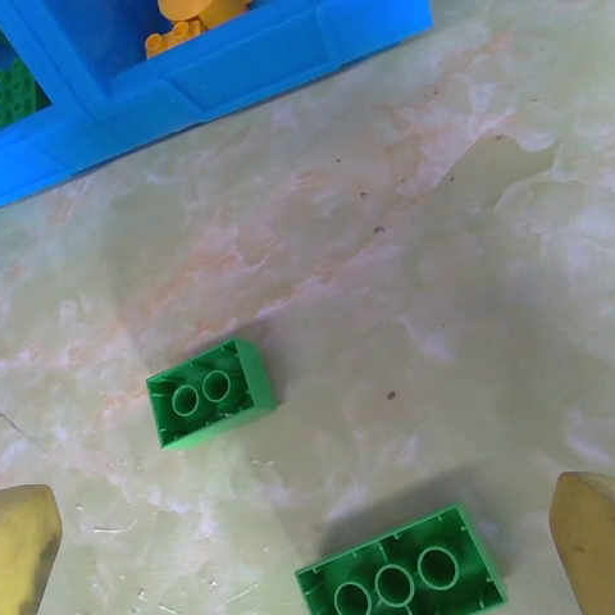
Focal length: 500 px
1. Starting at the small green lego located at column 210, row 391 and applying the offset to the longer green lego located at column 402, row 584 twice, on which side of the longer green lego located at column 402, row 584 do you land, right or left?
A. left
B. right
B
2. Would pushing the longer green lego located at column 402, row 584 to the left, as seen from the camera, move it toward the small green lego located at column 210, row 391?
A. no
B. yes
B
